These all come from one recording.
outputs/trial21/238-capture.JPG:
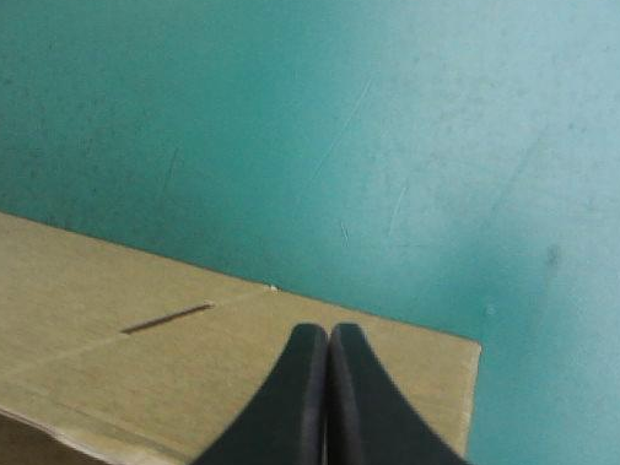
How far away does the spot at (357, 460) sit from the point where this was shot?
~7.5 cm.
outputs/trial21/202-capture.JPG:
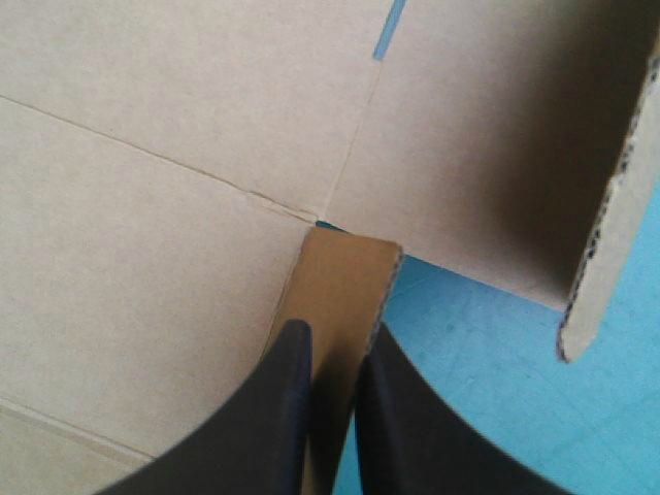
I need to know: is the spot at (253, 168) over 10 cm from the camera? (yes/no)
Yes.
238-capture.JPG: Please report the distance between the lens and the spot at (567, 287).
~26.3 cm.
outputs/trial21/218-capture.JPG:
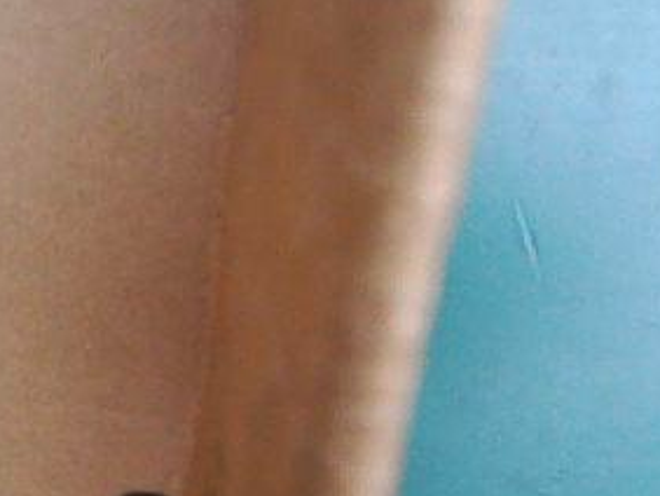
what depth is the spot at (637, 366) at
~16.7 cm.
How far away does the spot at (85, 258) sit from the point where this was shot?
~15.9 cm.
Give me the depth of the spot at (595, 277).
~16.3 cm.
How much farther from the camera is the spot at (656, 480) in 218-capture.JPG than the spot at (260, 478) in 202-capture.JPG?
11.0 cm.
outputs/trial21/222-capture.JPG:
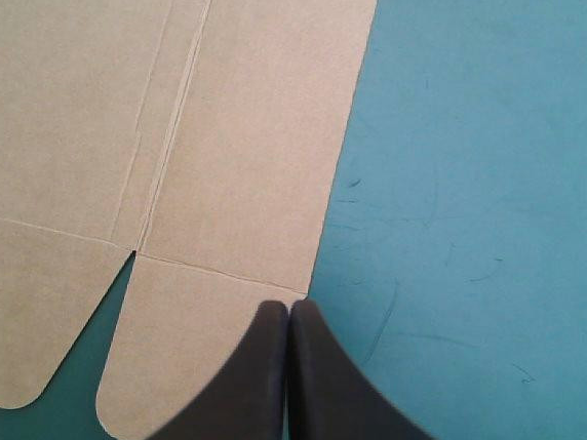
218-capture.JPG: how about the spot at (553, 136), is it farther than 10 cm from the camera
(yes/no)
Yes.
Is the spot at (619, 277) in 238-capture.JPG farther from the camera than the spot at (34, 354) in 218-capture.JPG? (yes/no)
Yes.
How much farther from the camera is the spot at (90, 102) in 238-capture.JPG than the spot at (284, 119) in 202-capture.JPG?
15.1 cm.
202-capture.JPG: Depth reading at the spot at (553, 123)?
~17.8 cm.
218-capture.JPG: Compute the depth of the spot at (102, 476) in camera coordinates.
~16.8 cm.
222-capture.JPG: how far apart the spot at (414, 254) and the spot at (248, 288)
~9.2 cm.
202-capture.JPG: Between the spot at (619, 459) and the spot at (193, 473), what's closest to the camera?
The spot at (193, 473).
